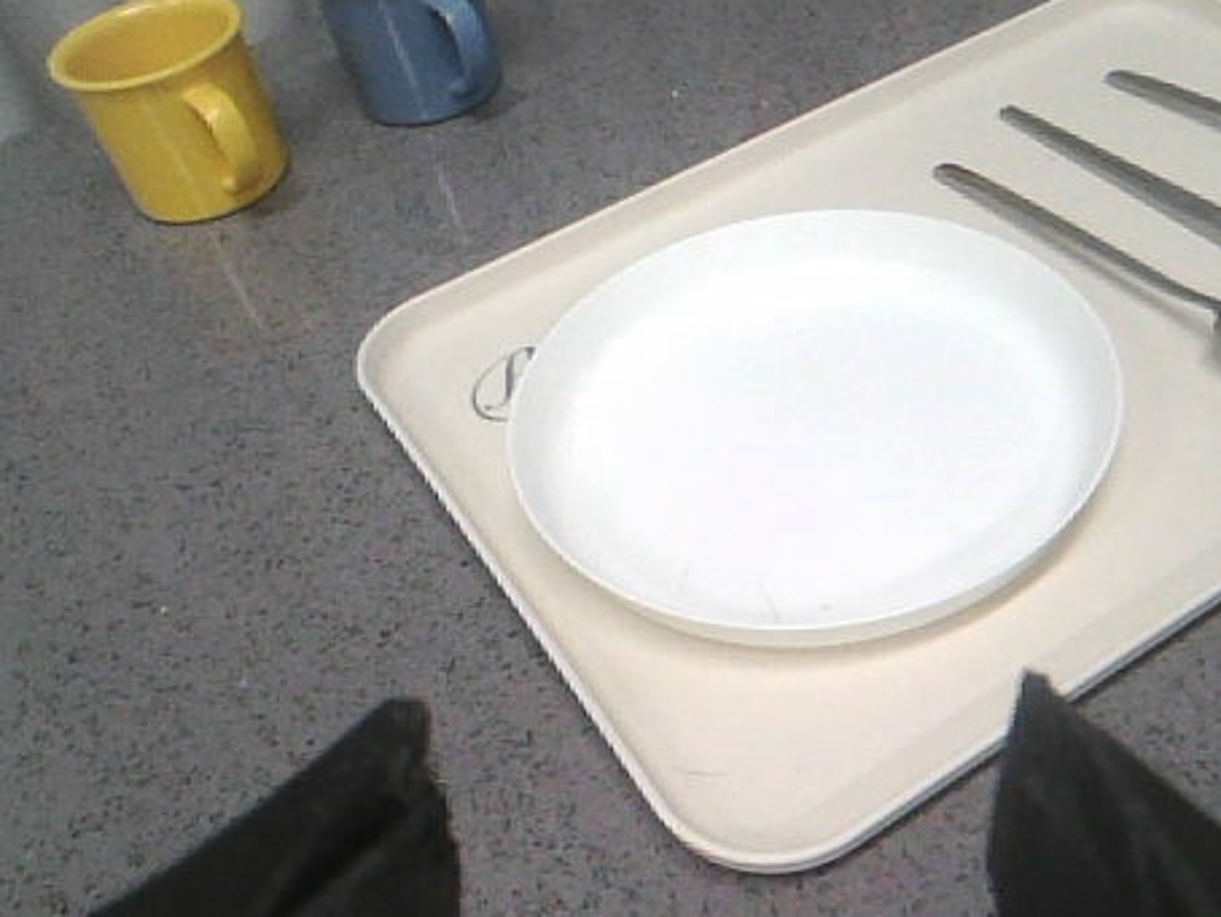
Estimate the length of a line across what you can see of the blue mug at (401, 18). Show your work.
Real size ≈ 6.5 cm
Edge pixels: (333, 31), (483, 3)
Size in pixels = √((483 - 333)² + (31 - 3)²) = 153 px
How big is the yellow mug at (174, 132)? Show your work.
Real size ≈ 9.3 cm
Edge pixels: (132, 1), (203, 218)
Size in pixels = √((203 - 132)² + (218 - 1)²) = 228 px
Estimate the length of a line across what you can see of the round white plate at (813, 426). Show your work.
Real size ≈ 18.0 cm
Edge pixels: (509, 427), (1117, 427)
Size in pixels = 1117 - 509 = 608 px
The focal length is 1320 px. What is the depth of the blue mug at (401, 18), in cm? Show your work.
Depth = focal length · real size / size in pixels = 1320 · 6.5 / 153 = 56.1 cm
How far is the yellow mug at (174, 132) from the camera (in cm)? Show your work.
Depth = focal length · real size / size in pixels = 1320 · 9.3 / 228 = 53.8 cm
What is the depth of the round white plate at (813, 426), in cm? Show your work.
Depth = focal length · real size / size in pixels = 1320 · 18.0 / 608 = 39.1 cm
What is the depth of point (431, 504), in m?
0.414
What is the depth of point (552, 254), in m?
0.485
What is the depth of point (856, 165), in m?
0.510
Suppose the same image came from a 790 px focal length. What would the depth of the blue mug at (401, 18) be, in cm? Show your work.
Depth = focal length · real size / size in pixels = 790 · 6.5 / 153 = 33.6 cm
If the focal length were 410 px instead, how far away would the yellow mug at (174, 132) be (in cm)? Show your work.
Depth = focal length · real size / size in pixels = 410 · 9.3 / 228 = 16.7 cm
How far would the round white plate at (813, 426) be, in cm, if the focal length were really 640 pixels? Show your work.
Depth = focal length · real size / size in pixels = 640 · 18.0 / 608 = 18.9 cm
